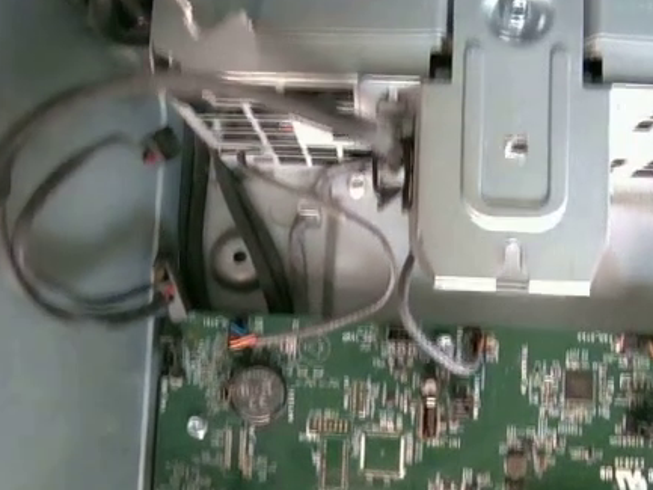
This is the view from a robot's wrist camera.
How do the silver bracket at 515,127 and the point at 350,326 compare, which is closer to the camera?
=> The silver bracket at 515,127 is closer to the camera.
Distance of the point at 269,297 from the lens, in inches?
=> I'd estimate 9.6 inches.
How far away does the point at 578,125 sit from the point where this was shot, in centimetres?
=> It's roughly 15.2 centimetres from the lens.
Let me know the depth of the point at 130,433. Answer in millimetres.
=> It's about 214 millimetres away.
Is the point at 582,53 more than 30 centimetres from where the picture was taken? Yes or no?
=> no
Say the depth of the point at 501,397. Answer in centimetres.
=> The point at 501,397 sits about 22.1 centimetres away.
